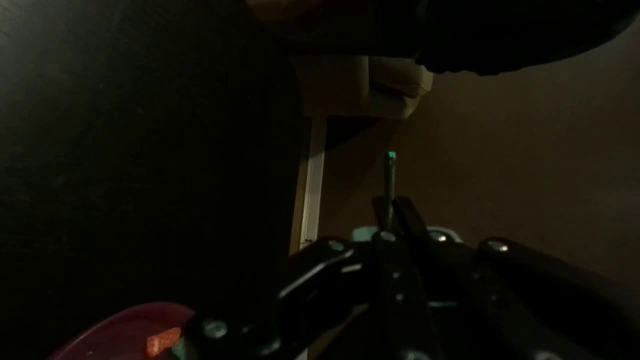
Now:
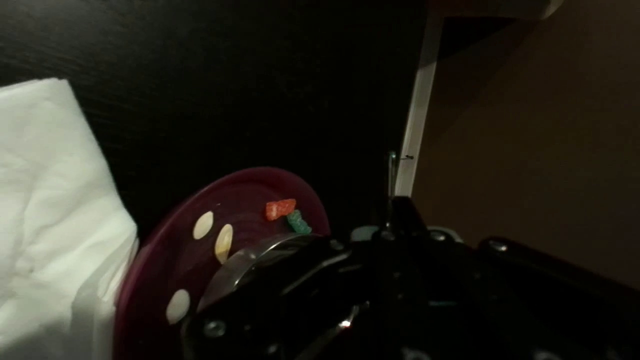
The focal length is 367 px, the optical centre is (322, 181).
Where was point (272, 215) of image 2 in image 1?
[154, 350]
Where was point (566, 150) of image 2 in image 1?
[440, 225]
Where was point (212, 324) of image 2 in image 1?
on the gripper
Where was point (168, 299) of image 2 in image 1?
out of view
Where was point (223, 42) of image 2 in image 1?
[99, 188]
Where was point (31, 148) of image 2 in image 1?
out of view
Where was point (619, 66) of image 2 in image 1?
[465, 154]
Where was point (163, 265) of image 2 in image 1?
out of view
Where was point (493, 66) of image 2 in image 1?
[371, 155]
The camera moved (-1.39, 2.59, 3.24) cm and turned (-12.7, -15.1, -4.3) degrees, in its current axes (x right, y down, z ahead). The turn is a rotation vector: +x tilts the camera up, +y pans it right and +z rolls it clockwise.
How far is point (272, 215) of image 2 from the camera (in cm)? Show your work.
Same point in image 1: (154, 350)
Lens distortion: small
Corrected for the turn = (154, 350) rotated by (12.7, 15.1, 4.3) degrees = (260, 242)
Parallax in y = 242 - 215 = 27 px
Pixels from centre = 242 - 181 = 61 px
Depth = (focal length · move down - pixels from centre · move ahead) / parallax = (367 · 2.59 - 61 · 3.24) / 27 = (950.53 - 197.64) / 27 = 752.89 / 27 = 27.9 cm
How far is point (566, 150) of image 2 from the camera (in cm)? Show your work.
Same point in image 1: (440, 225)
Lens distortion: small
Corrected for the turn = (440, 225) rotated by (12.7, 15.1, 4.3) degrees = (558, 157)
Parallax in x = 558 - 566 = -8 px, too small to triangulate
Depth by eye ≈ 152.6 cm
